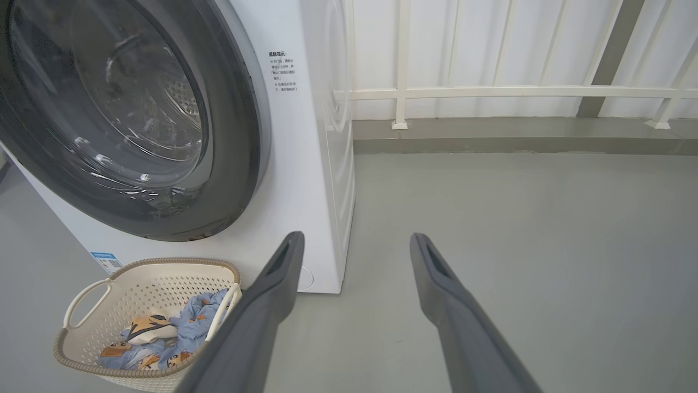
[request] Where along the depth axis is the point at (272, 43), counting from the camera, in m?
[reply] 0.31 m or so.
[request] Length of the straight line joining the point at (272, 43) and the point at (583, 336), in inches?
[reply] That's roughly 28 in.
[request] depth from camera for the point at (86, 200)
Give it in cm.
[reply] Close to 45 cm.
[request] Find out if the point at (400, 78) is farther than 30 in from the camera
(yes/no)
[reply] yes
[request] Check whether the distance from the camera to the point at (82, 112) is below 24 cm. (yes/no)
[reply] no
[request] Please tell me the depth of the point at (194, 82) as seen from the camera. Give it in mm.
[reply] 323 mm.
